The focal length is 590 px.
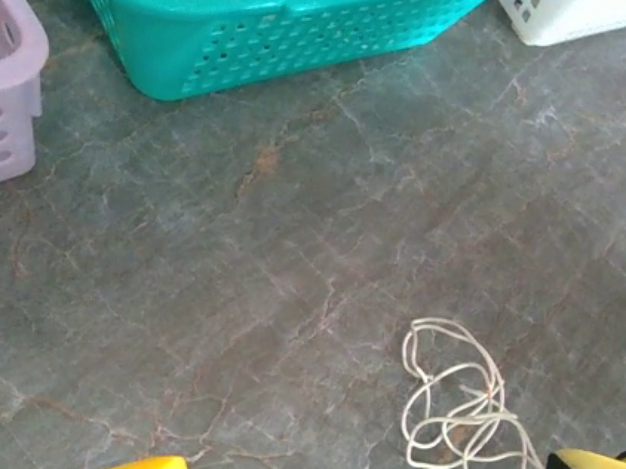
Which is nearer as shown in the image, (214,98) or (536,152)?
(214,98)

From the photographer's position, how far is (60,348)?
0.237 meters

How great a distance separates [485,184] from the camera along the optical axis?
0.347 metres

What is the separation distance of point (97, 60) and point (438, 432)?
0.805 feet

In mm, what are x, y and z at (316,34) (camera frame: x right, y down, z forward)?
(2, -94, 280)

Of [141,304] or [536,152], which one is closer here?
[141,304]

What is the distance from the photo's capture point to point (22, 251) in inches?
9.77

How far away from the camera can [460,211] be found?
0.332m

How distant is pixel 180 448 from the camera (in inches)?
9.21

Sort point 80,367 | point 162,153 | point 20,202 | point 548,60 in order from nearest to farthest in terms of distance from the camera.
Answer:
point 80,367
point 20,202
point 162,153
point 548,60

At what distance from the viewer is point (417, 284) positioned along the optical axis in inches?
11.89

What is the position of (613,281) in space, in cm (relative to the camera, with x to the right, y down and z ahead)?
(18.7, 2.9, 34.7)

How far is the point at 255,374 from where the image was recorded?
10.08 inches

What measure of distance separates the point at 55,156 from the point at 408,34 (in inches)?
7.89

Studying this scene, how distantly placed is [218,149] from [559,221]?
21.1 cm

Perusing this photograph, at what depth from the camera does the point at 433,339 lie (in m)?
0.291

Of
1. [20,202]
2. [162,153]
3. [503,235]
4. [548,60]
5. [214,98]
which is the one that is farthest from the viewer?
[548,60]

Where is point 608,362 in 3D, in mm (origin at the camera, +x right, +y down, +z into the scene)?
(171, 74, 320)

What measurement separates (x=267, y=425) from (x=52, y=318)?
98 mm

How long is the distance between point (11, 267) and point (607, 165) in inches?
14.26

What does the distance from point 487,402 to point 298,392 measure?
0.099 metres

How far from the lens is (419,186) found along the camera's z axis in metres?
0.330

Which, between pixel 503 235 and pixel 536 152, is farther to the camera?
pixel 536 152
